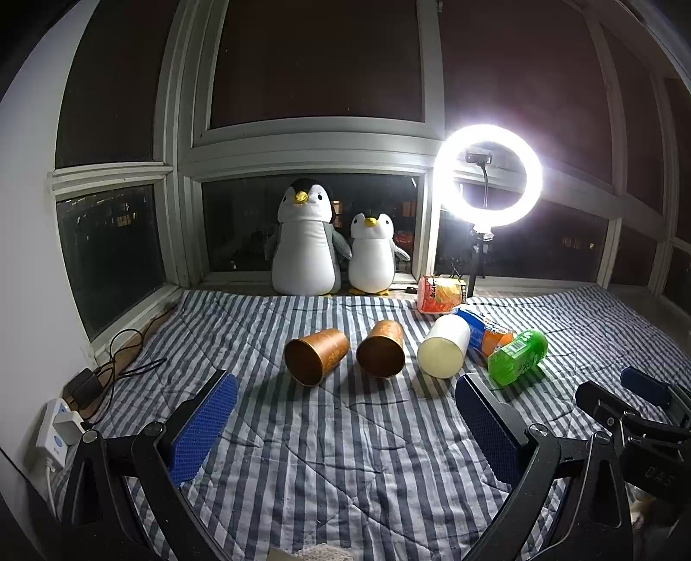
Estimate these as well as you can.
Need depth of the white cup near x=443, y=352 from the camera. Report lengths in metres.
0.366 metres.
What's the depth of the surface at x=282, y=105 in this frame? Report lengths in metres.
0.551 metres.
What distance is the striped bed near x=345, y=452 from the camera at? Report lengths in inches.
10.3 inches.
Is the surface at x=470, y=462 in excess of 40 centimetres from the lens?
No.
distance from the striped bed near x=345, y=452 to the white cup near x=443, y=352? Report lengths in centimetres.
20.1 centimetres.
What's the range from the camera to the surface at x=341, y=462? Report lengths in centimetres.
25.0 centimetres.
